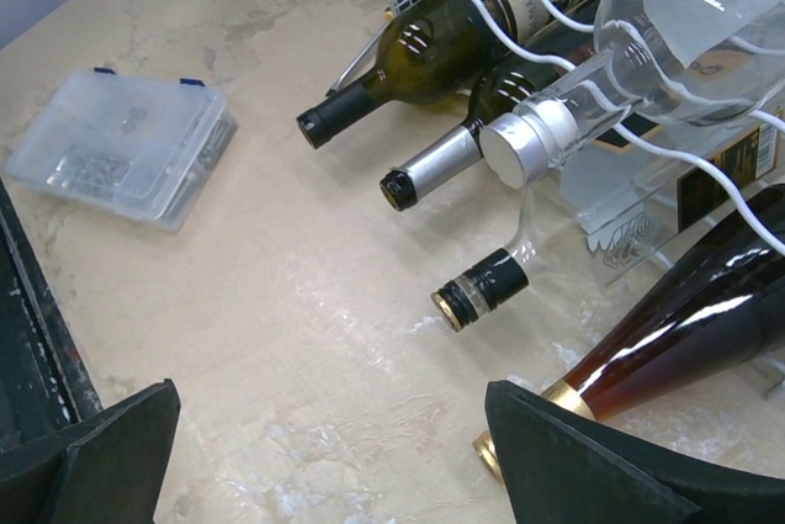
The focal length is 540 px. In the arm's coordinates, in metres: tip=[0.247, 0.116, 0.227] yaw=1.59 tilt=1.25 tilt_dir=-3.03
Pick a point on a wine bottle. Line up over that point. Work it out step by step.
Wine bottle: pixel (436, 46)
Spot straight below the gripper: (429, 478)
Gap right in the picture ≈ 0.042 m
Gap up in the picture ≈ 0.292 m
Picture right, in the arm's axes = (cos(yaw), sin(yaw)) = (cos(1.59), sin(1.59)) = (-0.019, 1.000)
Picture up, in the arm's axes = (-sin(yaw), cos(yaw)) = (-1.000, -0.019)
Move = gap right × picture right + gap up × picture up = 0.042 × (-0.019, 1.000) + 0.292 × (-1.000, -0.019) = (-0.293, 0.036) m
New position = tip + move = (0.247, 0.116) + (-0.293, 0.036) = (-0.046, 0.152) m
Distance to move = √((-0.293)² + 0.036²) = 0.295 m
Already lined up (within 0.02 m)? 0.295 ≥ 0.02, so no
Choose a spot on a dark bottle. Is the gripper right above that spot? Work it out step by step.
Dark bottle: pixel (735, 302)
Spot straight below the gripper: (429, 478)
Gap right in the picture ≈ 0.170 m
Gap up in the picture ≈ 0.069 m
Picture right, in the arm's axes = (cos(yaw), sin(yaw)) = (cos(1.59), sin(1.59)) = (-0.019, 1.000)
Picture up, in the arm's axes = (-sin(yaw), cos(yaw)) = (-1.000, -0.019)
Move = gap right × picture right + gap up × picture up = 0.170 × (-0.019, 1.000) + 0.069 × (-1.000, -0.019) = (-0.072, 0.169) m
New position = tip + move = (0.247, 0.116) + (-0.072, 0.169) = (0.175, 0.285) m
Distance to move = √((-0.072)² + 0.169²) = 0.184 m
Lined up (within 0.02 m)? 0.184 ≥ 0.02, so no
